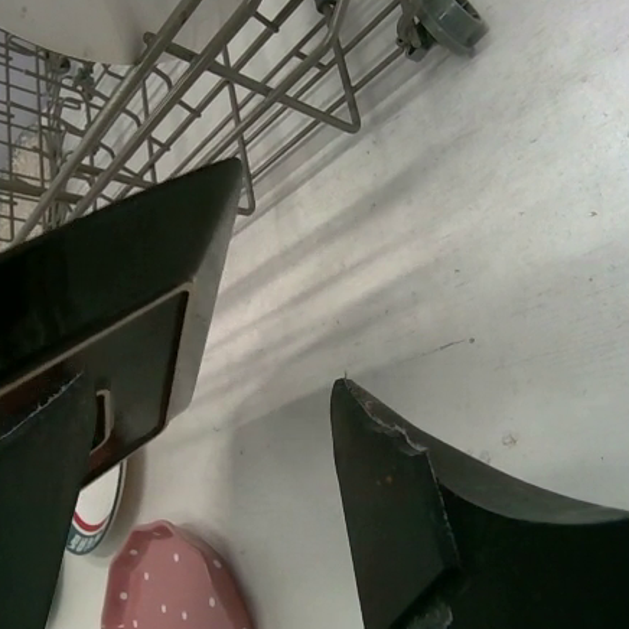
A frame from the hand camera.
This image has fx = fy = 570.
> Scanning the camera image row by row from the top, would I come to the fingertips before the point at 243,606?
yes
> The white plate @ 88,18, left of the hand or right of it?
left
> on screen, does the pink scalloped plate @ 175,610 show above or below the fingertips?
below
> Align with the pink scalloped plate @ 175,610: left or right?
left
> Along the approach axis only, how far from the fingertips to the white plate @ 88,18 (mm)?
127 millimetres
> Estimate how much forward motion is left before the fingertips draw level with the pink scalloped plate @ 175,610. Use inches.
0.8 inches
